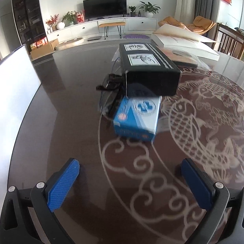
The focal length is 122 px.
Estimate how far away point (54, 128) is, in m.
0.14
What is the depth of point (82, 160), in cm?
11.6
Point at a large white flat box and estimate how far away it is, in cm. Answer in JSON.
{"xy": [187, 45], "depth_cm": 26.3}
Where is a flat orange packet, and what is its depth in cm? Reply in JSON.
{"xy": [181, 55], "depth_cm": 23.9}
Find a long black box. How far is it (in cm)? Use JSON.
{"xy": [148, 69], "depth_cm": 10.3}
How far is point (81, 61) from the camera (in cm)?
24.2
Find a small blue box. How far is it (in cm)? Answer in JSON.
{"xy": [137, 118], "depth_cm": 11.5}
